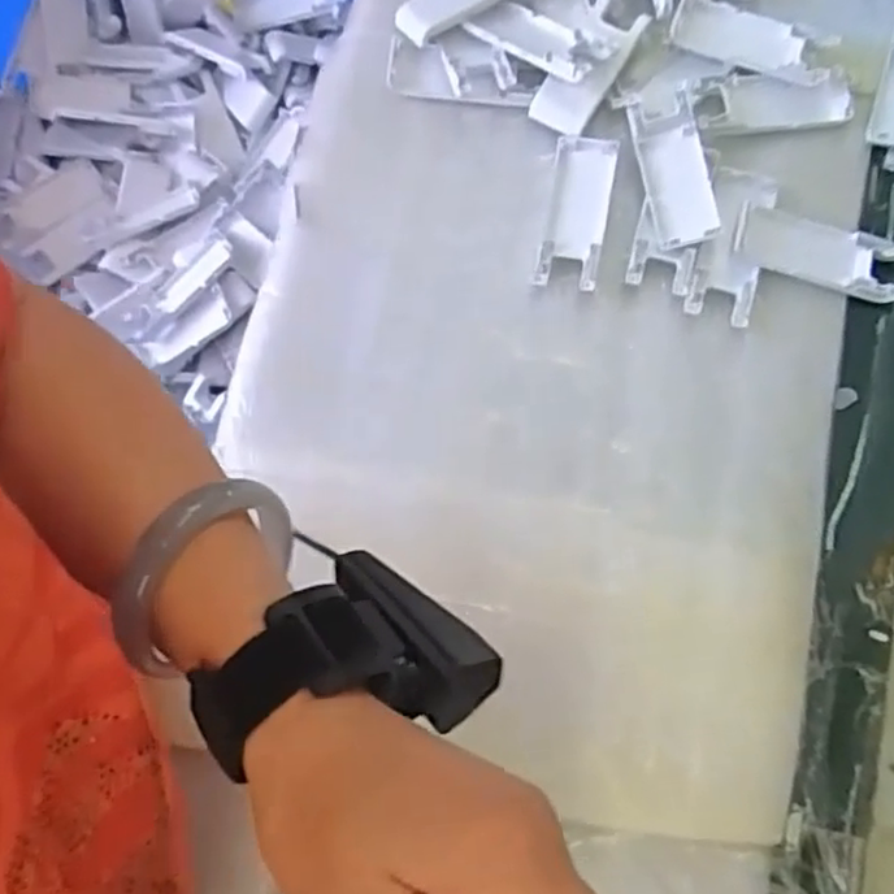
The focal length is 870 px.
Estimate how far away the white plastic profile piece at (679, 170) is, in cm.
55.6
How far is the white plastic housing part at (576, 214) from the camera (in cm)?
55.6
